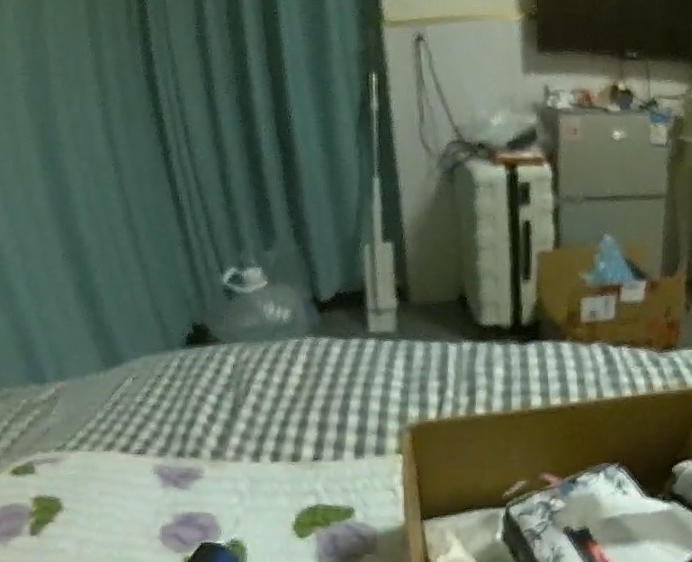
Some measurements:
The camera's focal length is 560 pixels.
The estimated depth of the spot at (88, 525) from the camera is 36 centimeters.
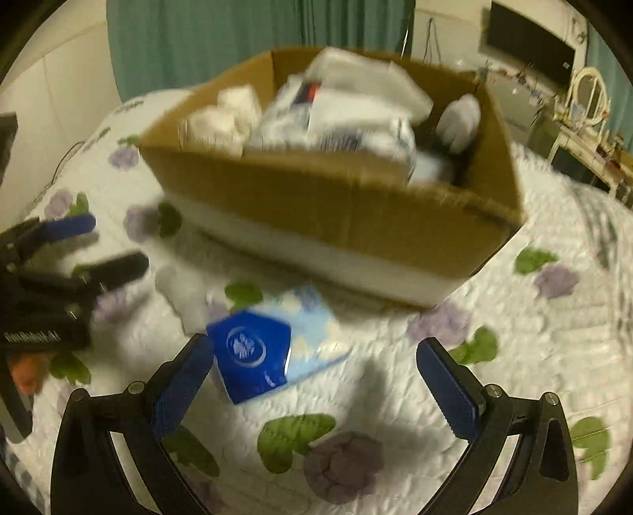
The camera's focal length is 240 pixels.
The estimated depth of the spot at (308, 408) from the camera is 12 centimeters.
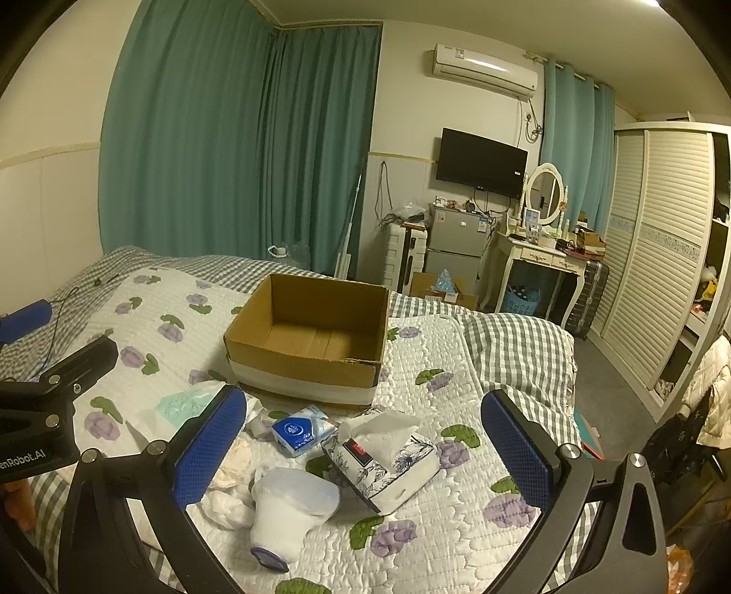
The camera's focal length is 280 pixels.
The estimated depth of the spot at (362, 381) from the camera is 36 centimeters.
